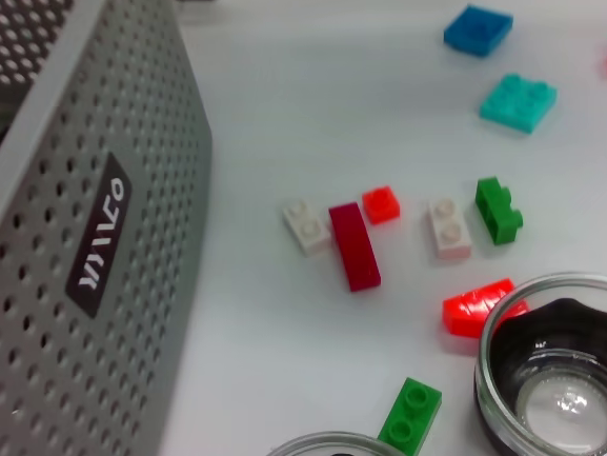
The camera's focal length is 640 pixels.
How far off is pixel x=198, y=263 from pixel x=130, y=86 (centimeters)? I get 10.7 centimeters.
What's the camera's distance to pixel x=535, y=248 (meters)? Depth: 0.311 meters.
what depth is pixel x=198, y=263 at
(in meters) Roughly 0.328 meters.
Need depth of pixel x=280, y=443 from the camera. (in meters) Maybe 0.270 meters.
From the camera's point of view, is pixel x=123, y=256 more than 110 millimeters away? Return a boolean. true
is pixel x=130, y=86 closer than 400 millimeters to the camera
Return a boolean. true
